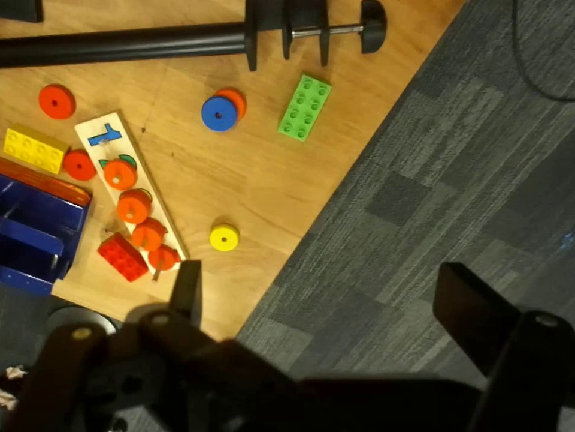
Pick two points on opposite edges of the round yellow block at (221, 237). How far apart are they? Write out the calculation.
Physical size ≈ 3.7 cm
Edges: (209, 237), (239, 237)
Size in pixels = 239 - 209 = 30 px
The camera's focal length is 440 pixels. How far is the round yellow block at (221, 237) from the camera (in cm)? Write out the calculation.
Depth = focal length · physical size / size in pixels = 440 · 3.7 / 30 = 54.3 cm
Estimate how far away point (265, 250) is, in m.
0.574
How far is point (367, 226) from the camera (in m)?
1.540
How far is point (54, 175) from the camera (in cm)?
53.5
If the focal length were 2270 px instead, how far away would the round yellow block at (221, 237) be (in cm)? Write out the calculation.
Depth = focal length · physical size / size in pixels = 2270 · 3.7 / 30 = 280.0 cm
